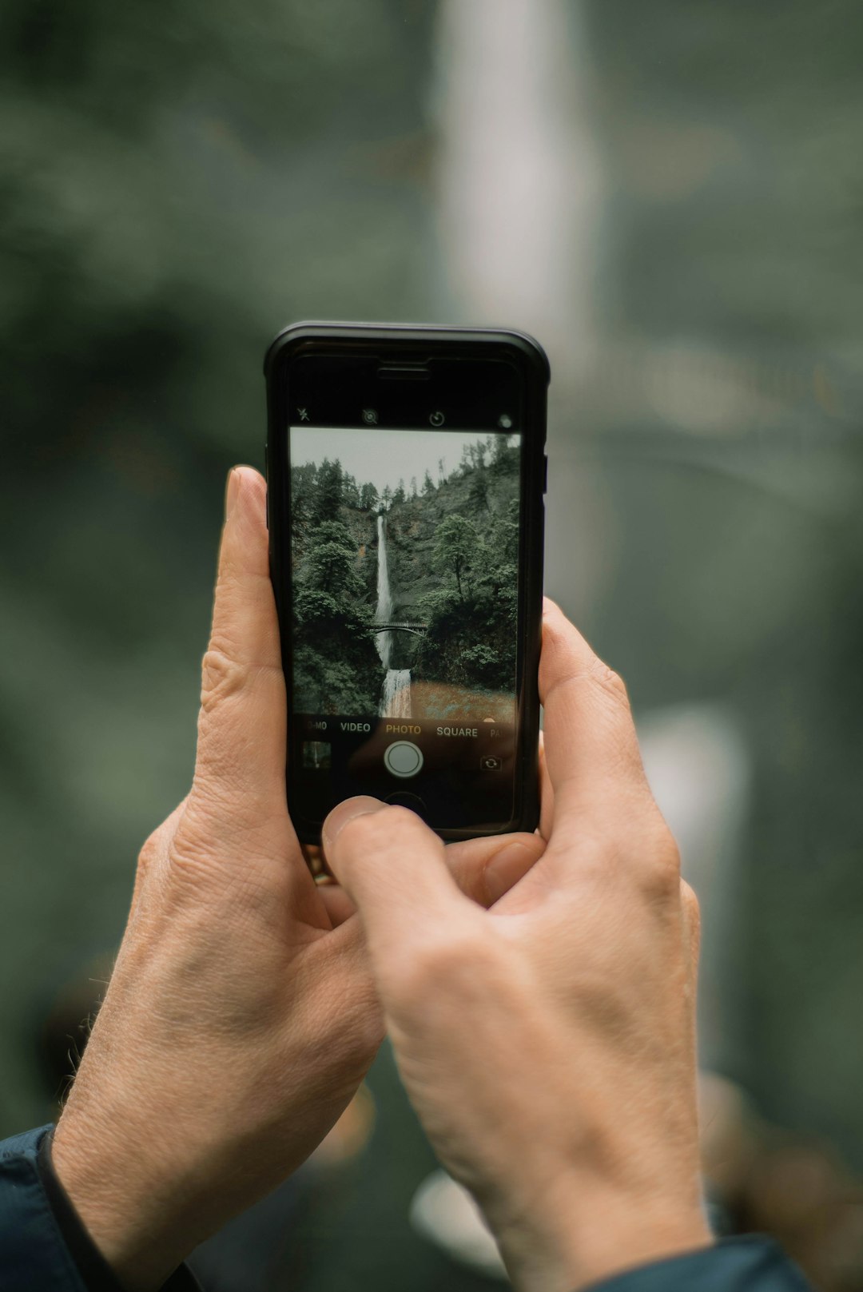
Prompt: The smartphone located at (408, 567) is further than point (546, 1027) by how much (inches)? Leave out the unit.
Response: 3.6

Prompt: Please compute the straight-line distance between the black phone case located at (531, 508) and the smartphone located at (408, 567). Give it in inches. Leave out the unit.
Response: 1.5

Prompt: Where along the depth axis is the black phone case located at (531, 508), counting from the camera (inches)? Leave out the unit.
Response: 12.0

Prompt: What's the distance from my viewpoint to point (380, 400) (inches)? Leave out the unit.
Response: 12.2

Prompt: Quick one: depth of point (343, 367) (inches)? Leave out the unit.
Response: 12.2

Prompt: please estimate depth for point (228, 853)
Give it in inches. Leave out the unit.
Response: 11.3

